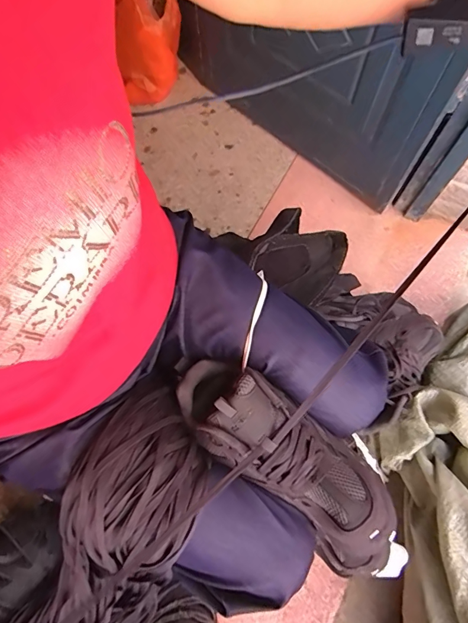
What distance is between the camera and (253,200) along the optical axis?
3.379 ft

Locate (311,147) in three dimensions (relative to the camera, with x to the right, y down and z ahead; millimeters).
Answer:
(198, -421, 1005)

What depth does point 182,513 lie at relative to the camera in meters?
0.37

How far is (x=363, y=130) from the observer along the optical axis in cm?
83.2

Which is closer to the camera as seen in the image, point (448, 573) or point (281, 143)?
point (448, 573)

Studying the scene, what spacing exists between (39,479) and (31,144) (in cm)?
34.3

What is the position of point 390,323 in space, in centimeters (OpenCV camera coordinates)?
(26.4, 2.0, 67.2)

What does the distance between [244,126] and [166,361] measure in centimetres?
85.0

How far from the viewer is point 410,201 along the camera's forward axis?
96.1 cm

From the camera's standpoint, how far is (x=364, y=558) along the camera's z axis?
42.2 cm

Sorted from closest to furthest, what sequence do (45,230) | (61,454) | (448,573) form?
(45,230), (61,454), (448,573)

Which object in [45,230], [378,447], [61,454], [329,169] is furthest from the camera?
[329,169]

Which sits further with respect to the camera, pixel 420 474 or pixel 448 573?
pixel 420 474

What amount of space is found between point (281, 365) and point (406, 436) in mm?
367

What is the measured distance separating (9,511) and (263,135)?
1.09m

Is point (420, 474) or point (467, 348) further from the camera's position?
point (467, 348)

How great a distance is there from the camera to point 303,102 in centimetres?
88.3

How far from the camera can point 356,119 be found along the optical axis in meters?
0.83

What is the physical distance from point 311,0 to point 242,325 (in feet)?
0.96

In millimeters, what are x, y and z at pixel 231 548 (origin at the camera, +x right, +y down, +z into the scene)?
(-3, 231, 387)

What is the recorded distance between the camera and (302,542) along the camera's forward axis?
40.5 cm

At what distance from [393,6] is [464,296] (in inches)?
32.17

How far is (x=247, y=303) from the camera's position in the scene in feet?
1.45
